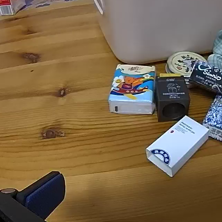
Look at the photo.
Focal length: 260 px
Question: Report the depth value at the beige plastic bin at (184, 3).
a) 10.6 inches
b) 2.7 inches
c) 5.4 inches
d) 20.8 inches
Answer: a

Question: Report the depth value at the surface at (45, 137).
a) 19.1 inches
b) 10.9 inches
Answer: b

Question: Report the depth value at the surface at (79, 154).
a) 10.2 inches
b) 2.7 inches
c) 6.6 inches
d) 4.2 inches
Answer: a

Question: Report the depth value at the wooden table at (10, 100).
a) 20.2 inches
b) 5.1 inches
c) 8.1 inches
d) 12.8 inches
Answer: d

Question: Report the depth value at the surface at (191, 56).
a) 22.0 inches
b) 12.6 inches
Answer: b

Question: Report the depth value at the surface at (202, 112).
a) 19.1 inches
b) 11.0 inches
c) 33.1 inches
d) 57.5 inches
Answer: b

